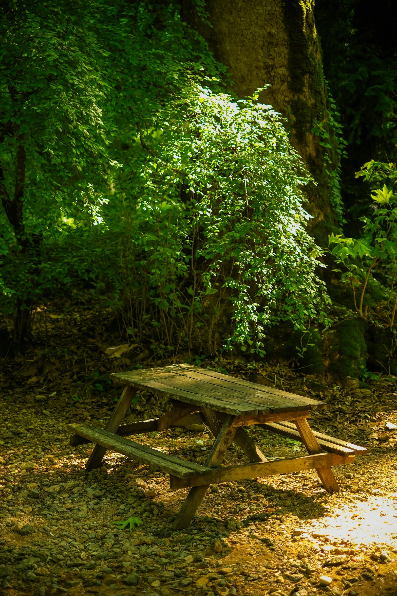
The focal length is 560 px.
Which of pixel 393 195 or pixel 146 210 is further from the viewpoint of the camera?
pixel 393 195

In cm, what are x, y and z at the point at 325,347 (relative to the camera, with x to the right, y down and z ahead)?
(163, 63, 714)

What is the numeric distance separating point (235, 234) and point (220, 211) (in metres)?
0.33

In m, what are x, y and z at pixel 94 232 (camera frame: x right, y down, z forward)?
(-1.36, -0.86, 7.34)

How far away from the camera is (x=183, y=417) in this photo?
476 centimetres

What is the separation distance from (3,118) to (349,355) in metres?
4.78

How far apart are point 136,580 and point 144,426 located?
5.90ft

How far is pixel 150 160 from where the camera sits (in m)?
5.74

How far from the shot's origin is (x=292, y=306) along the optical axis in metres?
6.14

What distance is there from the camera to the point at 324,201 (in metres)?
7.96

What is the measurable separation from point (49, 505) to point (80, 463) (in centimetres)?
87

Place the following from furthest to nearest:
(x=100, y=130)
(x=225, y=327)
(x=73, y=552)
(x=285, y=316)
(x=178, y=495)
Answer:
1. (x=225, y=327)
2. (x=285, y=316)
3. (x=100, y=130)
4. (x=178, y=495)
5. (x=73, y=552)

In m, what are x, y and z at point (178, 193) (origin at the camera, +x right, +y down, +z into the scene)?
(-0.21, -1.08, 5.80)

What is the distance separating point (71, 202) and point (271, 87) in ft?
12.6

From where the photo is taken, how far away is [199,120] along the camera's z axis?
5426 mm

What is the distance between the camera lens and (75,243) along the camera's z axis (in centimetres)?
709

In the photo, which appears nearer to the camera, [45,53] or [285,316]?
[45,53]

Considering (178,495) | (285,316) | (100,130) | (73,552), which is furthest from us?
(285,316)

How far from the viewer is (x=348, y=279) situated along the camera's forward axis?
721cm

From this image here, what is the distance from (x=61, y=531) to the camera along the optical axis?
3562 millimetres

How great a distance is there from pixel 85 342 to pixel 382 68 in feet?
22.3

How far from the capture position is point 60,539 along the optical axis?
3.45 m

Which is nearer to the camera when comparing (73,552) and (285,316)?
(73,552)
